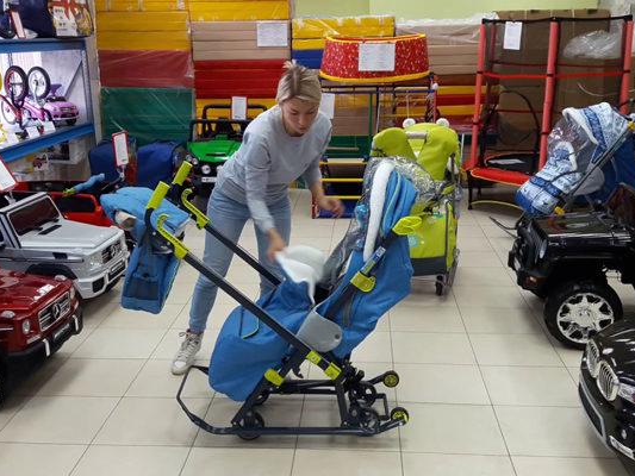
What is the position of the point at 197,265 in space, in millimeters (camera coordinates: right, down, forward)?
(-526, 122, 3074)

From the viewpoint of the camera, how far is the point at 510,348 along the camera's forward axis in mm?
4298

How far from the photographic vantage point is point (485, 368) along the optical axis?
13.3 ft

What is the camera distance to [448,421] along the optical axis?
3501 mm

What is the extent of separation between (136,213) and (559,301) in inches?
99.5

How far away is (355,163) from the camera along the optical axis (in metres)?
7.18

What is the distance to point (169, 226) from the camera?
10.7 ft

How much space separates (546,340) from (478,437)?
1.24 meters

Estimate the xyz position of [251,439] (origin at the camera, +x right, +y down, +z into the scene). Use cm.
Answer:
(-31, 96, 334)

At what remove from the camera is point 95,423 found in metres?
3.52

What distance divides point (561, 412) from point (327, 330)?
4.56ft

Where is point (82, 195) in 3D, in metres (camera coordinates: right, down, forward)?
(-1.81, -0.33, 5.42)

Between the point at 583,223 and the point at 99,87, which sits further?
the point at 99,87

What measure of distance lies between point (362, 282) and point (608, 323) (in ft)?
6.65

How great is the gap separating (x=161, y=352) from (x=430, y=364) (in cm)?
161

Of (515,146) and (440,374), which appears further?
(515,146)

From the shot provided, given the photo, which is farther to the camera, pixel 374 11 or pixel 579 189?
pixel 374 11

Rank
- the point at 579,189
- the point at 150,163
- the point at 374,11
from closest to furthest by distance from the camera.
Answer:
the point at 579,189
the point at 150,163
the point at 374,11

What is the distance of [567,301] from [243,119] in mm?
4409

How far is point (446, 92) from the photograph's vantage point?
26.3ft

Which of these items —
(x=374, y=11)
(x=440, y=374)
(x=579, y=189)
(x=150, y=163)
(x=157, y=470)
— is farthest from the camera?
(x=374, y=11)

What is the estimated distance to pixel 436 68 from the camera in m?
7.87

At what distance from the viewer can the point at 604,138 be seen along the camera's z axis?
527 centimetres
